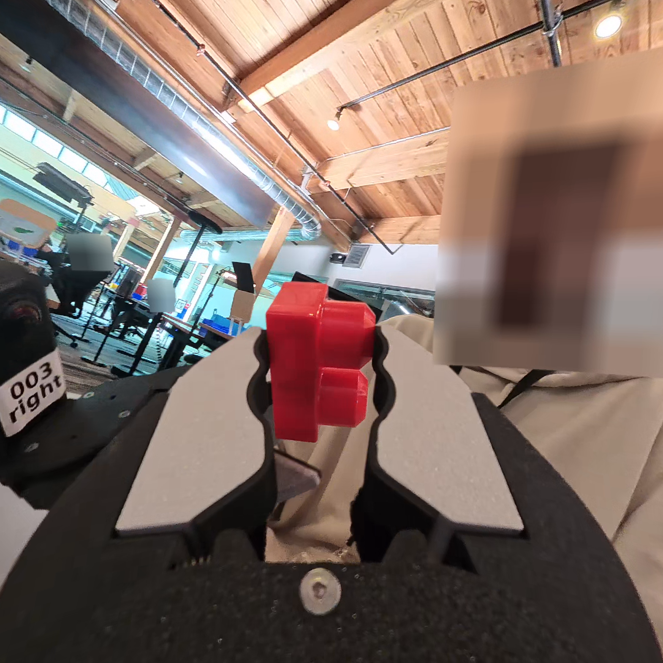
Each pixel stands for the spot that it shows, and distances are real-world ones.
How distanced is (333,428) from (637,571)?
33.1 cm

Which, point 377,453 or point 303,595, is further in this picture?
point 377,453

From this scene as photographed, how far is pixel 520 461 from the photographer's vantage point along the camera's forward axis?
72 millimetres

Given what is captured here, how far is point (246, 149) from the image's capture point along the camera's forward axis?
12.764 feet

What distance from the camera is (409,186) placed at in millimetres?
4344

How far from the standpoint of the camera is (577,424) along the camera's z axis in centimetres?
35.3

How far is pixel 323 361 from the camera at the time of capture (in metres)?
0.131

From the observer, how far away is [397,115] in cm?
344.4

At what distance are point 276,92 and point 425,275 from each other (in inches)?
100.85

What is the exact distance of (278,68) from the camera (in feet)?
10.514

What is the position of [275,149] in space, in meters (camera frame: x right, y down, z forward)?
(-0.724, -2.294, 4.495)

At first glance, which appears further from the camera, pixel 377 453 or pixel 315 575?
pixel 377 453

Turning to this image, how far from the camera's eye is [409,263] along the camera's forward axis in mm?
4730

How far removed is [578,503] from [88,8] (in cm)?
423.4

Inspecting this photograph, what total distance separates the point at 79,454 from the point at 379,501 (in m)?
0.150

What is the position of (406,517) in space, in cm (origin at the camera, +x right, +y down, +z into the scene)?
(1.5, 3.7, 6.5)

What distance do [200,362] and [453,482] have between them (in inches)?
2.99

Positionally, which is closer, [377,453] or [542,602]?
[542,602]

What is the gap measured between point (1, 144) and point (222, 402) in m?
7.436

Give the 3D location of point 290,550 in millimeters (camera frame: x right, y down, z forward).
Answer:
(-56, 296, 437)

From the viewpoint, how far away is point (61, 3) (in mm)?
2771
